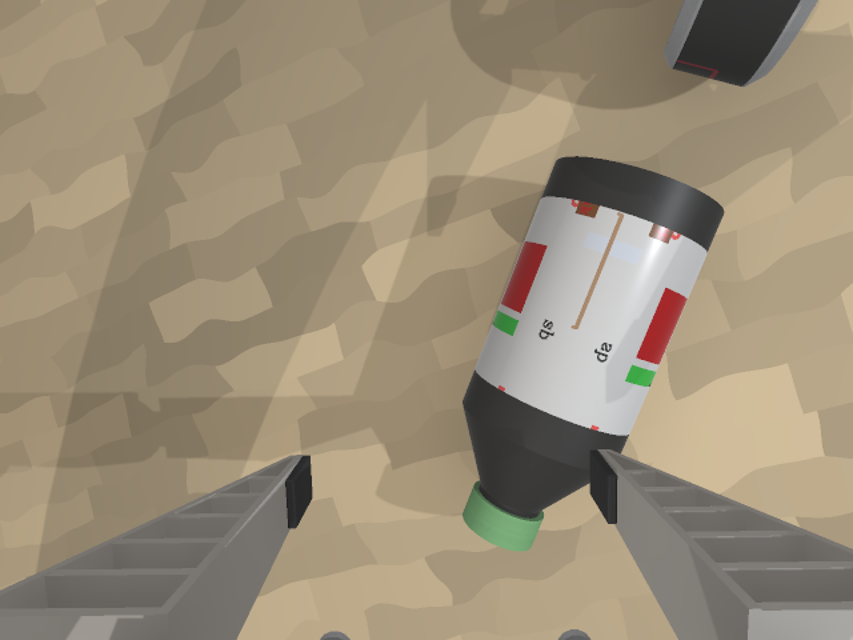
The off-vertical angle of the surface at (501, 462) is 52°.
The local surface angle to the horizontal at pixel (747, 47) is 72°.
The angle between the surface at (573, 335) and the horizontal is 3°.
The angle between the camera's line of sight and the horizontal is 76°.
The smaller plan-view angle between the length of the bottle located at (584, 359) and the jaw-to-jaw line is 67°.
